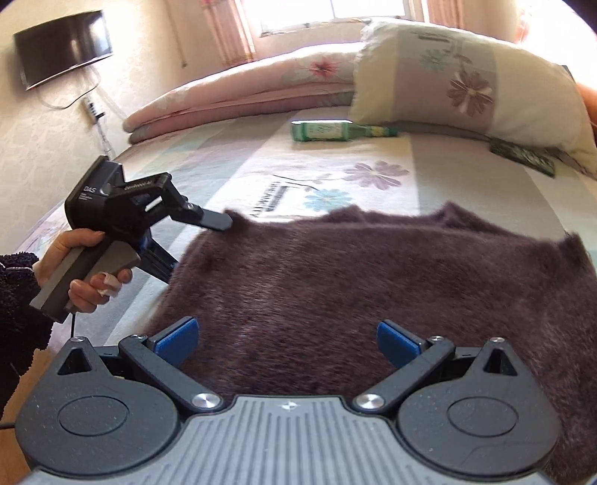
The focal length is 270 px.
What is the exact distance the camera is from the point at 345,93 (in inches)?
29.35

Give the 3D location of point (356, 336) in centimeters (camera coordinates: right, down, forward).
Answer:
(4.7, 5.6, 18.5)

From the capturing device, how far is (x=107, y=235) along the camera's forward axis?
24.4 cm

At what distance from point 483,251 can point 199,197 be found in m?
0.46

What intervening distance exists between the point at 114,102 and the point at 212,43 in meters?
1.18

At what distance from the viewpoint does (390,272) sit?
0.716 ft

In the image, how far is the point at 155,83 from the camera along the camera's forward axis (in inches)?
69.52

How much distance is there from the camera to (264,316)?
0.729 feet

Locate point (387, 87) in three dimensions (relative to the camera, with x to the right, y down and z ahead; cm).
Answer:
(21.8, -37.4, 50.6)

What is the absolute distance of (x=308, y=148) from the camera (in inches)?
22.17

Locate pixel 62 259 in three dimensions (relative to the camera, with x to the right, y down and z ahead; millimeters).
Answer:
(-234, 4, 219)

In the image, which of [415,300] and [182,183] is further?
[182,183]

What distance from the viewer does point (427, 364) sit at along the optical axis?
0.229 feet

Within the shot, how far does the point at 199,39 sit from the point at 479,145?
2689 millimetres

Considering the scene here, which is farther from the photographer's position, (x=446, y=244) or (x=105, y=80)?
(x=105, y=80)

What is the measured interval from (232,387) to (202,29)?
2.92 m

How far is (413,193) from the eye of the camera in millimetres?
376

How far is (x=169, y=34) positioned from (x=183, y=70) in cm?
41.5

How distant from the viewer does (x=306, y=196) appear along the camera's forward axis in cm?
42.5

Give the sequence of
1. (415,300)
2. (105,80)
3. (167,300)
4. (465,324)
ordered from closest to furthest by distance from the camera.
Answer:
(465,324), (415,300), (167,300), (105,80)

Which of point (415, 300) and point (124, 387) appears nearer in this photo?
point (124, 387)

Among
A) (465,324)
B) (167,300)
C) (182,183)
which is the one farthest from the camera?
(182,183)

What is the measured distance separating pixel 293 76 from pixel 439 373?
889 mm
